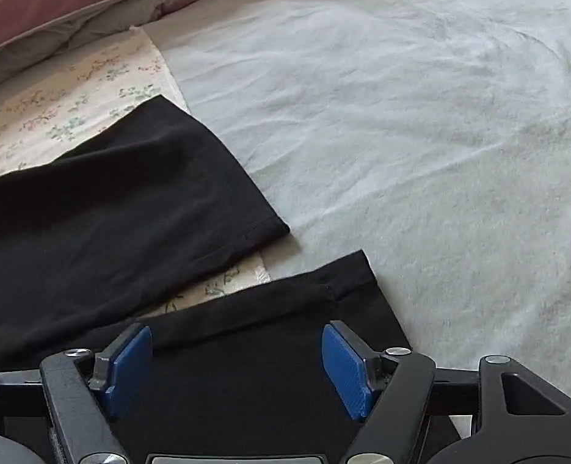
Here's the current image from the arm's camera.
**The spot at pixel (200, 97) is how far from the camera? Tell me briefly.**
Looks like 0.392 m.

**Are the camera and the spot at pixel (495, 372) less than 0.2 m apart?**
yes

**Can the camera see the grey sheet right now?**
yes

